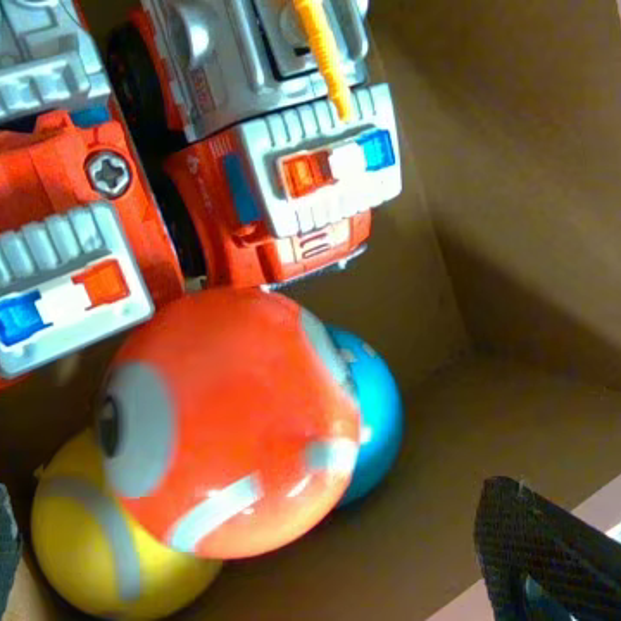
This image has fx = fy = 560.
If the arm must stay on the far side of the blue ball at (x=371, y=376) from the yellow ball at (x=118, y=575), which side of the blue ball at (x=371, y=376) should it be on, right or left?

right

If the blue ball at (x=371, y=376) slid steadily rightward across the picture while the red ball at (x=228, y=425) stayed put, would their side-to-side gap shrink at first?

no

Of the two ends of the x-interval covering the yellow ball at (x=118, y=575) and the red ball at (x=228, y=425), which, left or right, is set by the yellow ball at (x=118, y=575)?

left

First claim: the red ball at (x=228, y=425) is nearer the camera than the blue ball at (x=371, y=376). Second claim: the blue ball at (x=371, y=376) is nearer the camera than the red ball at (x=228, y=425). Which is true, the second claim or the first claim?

the first claim

